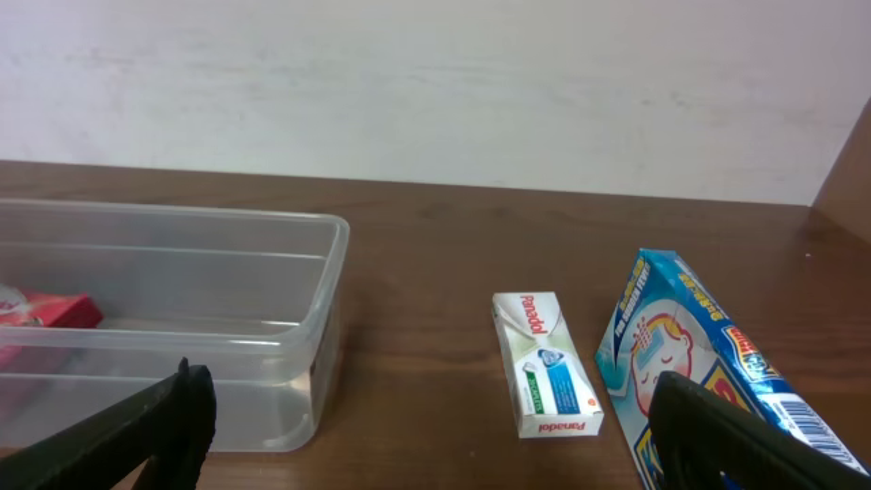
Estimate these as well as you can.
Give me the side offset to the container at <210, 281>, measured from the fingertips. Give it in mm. 171mm left
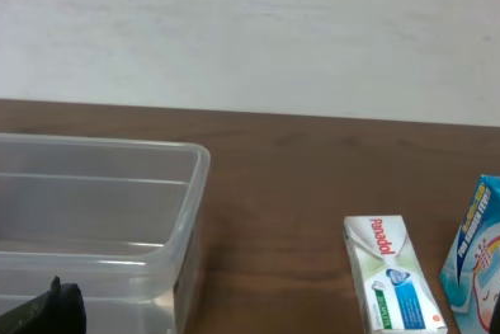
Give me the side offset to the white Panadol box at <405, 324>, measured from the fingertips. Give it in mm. 77mm right
